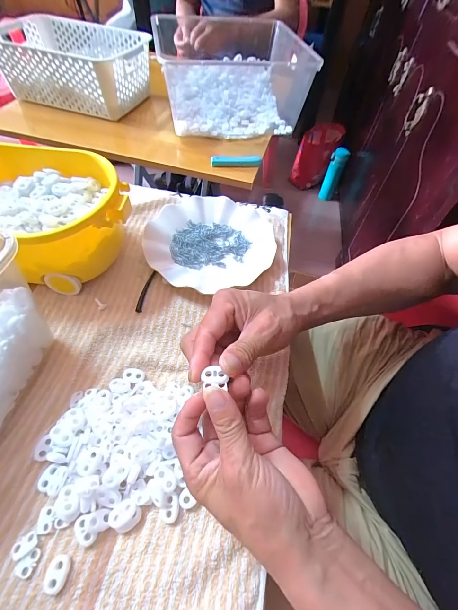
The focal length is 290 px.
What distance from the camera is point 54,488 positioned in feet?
0.80

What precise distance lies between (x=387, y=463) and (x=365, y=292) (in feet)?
0.64

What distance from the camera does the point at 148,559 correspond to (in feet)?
0.76

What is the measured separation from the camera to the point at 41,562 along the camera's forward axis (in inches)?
8.86

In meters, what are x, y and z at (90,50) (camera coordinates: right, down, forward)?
(-0.348, -0.638, 0.723)

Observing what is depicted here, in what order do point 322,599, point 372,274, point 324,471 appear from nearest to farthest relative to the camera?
1. point 322,599
2. point 372,274
3. point 324,471

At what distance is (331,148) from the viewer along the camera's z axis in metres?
1.33

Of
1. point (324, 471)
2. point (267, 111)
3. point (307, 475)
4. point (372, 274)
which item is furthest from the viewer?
point (267, 111)

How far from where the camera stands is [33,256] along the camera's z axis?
0.985ft

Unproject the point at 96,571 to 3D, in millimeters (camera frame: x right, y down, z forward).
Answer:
(-104, 208, 225)

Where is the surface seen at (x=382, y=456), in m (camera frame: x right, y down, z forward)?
(0.178, 0.176, 0.335)

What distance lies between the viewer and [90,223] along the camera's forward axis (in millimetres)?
305

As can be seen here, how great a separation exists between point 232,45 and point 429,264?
99.9 centimetres

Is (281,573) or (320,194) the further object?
(320,194)

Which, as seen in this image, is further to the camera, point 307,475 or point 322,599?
point 307,475

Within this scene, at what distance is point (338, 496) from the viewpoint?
0.35 meters

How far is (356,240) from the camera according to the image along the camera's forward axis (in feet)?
3.05

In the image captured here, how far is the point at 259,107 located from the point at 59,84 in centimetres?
43.8

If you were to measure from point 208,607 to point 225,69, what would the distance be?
91.9 centimetres

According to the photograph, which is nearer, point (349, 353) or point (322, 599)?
point (322, 599)

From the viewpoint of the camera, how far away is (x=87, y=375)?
0.31 metres

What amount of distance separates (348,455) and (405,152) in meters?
0.70

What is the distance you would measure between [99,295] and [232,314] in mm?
206
